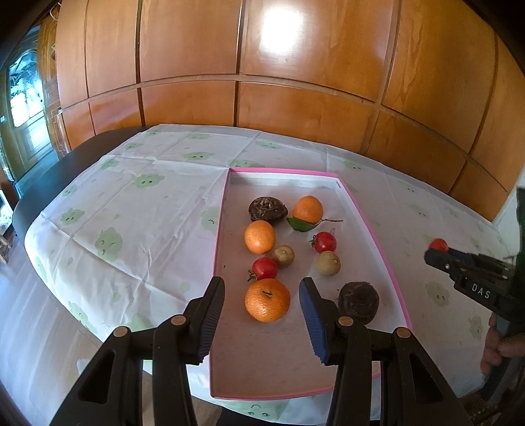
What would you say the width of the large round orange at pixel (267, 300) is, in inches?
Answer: 1.5 in.
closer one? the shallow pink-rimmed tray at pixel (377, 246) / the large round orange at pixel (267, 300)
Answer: The large round orange.
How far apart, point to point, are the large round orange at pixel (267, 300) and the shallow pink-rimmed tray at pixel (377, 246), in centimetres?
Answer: 15.7 cm.
